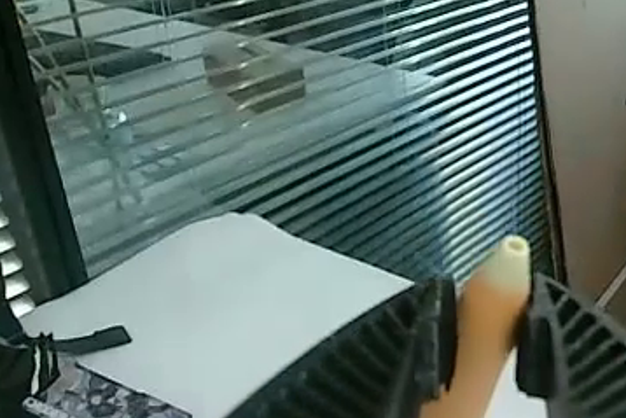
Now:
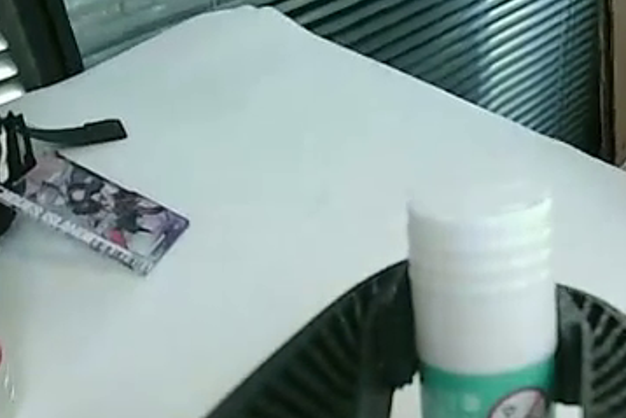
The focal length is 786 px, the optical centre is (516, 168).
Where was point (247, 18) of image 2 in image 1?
[230, 225]
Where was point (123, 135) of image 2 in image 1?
[127, 340]
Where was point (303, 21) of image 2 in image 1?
[278, 221]
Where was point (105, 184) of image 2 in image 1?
[119, 388]
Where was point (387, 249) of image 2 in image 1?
out of view
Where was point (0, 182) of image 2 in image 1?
[31, 394]
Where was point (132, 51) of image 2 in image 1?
[130, 261]
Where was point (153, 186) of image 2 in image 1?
[156, 386]
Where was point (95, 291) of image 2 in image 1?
out of view
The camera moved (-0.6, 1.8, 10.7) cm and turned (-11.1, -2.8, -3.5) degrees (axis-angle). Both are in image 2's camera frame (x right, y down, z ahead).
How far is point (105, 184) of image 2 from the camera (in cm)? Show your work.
Match in image 1: (119, 388)
Lens distortion: small
Without the rotation = (119, 388) rotated by (11.1, 2.8, 3.5) degrees = (170, 205)
Parallax in x = 170 - 105 = 65 px
Pixels from centre = 170 - 516 = -346 px
Depth = (focal length · move right - pixels from centre · move ahead) / parallax = (786 · (-0.6) - (-346) · 10.7) / 65 = (-471.6 - (-3702.2)) / 65 = 3230.6 / 65 = 49.7 cm
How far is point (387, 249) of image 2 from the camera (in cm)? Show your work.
Match in image 1: out of view, so can't triangulate
Estimated depth ≈ 49.5 cm
